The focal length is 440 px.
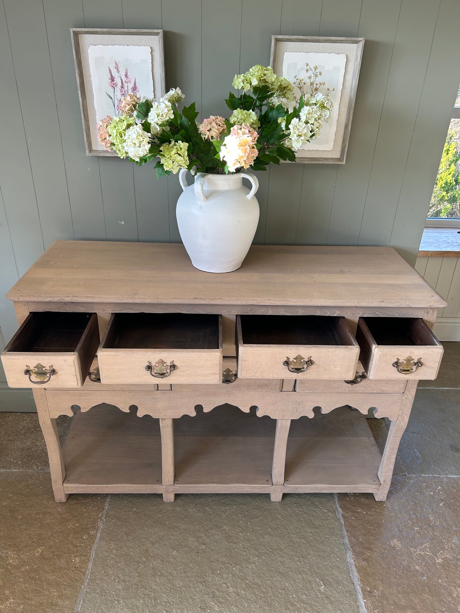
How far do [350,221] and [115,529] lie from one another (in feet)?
4.89

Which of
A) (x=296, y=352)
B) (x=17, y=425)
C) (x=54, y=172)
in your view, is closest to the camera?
(x=296, y=352)

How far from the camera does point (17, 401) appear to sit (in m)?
2.09

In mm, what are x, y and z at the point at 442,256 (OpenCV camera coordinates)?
(1232, -290, 2529)

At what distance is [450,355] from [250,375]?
1822mm

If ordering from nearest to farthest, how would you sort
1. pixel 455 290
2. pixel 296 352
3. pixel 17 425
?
pixel 296 352 → pixel 17 425 → pixel 455 290

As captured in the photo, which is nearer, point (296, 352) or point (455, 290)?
point (296, 352)

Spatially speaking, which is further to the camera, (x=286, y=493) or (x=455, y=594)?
(x=286, y=493)

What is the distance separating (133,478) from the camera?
1631 mm

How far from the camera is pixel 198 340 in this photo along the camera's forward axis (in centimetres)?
150

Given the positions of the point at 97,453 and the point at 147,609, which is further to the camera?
the point at 97,453

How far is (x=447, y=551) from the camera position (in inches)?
59.6

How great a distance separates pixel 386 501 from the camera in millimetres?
1690

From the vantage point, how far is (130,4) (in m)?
1.48

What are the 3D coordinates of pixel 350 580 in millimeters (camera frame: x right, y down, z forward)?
(392, 888, 1415)

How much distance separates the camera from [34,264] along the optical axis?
5.01 feet

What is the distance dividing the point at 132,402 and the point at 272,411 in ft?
1.56

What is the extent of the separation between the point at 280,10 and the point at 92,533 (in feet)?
6.32

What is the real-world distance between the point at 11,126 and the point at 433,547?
84.8 inches

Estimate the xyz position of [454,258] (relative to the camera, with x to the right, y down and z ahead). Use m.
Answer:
(1.30, -0.28, 2.54)

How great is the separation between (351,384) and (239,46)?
1.24 metres

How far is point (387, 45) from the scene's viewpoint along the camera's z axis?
1.55 m

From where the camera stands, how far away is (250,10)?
150cm
